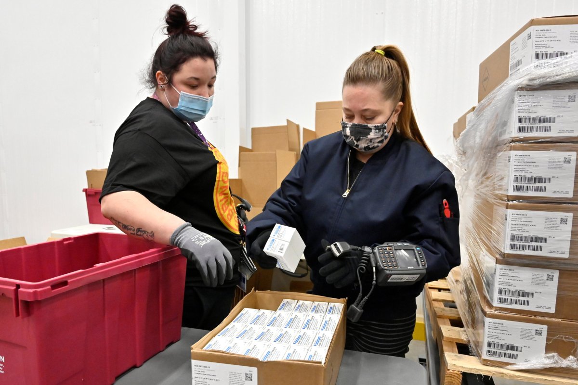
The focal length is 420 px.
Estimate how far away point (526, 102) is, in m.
0.988
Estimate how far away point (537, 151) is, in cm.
98.9
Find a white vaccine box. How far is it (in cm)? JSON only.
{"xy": [285, 247], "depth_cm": 96.3}
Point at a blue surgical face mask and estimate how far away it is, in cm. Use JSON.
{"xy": [191, 106], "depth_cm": 118.4}
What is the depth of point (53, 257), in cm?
97.8
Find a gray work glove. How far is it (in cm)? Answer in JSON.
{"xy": [204, 254], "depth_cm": 91.5}
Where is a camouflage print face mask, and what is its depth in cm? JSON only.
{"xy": [365, 135], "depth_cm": 110.6}
